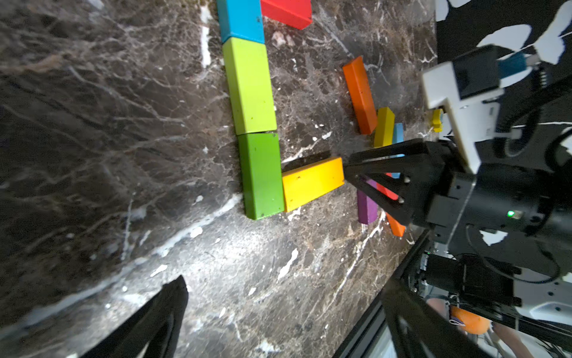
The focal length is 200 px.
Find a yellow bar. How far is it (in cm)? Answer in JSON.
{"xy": [314, 179], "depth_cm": 19.2}
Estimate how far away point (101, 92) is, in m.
0.10
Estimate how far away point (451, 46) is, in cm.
58.1
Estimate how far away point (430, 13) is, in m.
0.51
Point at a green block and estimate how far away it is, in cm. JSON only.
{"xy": [245, 55], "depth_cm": 14.1}
